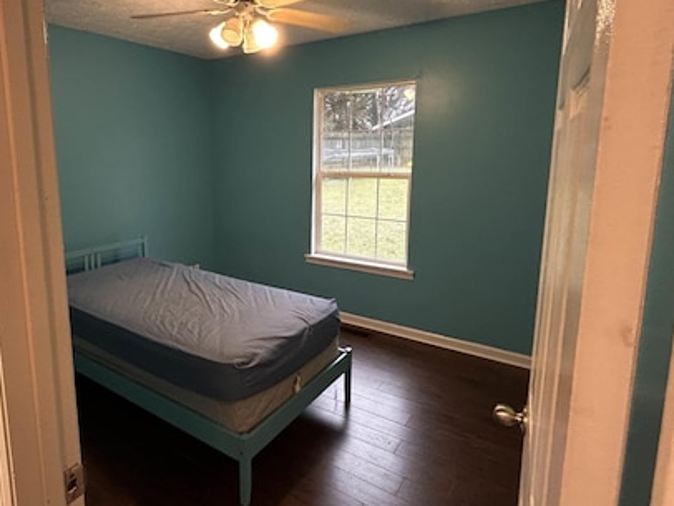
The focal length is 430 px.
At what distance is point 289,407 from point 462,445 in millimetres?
980

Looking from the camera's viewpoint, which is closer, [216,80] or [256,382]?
[256,382]

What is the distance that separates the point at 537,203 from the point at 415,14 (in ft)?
5.11

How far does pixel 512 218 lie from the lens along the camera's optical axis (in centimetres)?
333

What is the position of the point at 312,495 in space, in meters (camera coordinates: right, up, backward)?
(-0.14, -1.11, -2.11)

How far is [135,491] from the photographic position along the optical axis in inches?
79.1

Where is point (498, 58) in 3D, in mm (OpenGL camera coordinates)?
(1084, 1357, -3121)

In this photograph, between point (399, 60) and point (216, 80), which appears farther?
point (216, 80)

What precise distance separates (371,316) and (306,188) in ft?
4.19

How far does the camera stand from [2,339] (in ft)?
2.00

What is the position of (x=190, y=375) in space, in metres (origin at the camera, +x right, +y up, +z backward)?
(-0.70, -0.57, -1.99)

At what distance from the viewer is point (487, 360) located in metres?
3.55

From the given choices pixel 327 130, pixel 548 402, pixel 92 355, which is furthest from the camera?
pixel 327 130

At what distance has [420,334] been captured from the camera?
3776mm

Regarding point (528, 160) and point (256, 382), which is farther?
point (528, 160)

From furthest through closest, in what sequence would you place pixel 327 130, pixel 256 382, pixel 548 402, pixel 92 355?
1. pixel 327 130
2. pixel 92 355
3. pixel 256 382
4. pixel 548 402

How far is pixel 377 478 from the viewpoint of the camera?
226 centimetres

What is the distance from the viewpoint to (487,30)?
310 centimetres

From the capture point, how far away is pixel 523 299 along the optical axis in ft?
11.2

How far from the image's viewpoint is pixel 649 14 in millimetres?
345

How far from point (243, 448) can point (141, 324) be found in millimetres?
850

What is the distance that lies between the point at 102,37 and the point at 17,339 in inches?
135

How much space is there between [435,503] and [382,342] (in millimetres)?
1631
